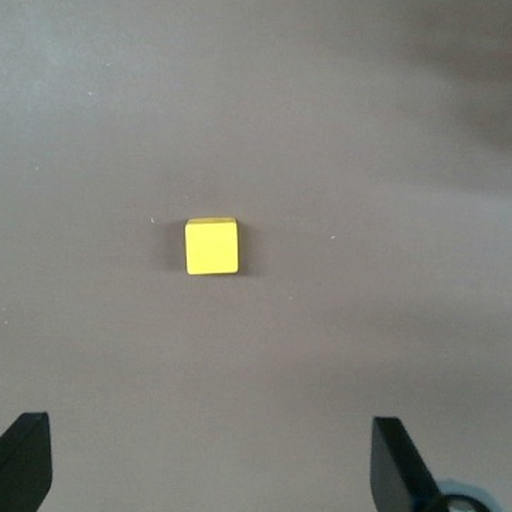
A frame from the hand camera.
Width-wise, the yellow block comes in at 4.9 cm.
The distance between the lens and the yellow block is 53.2 cm.
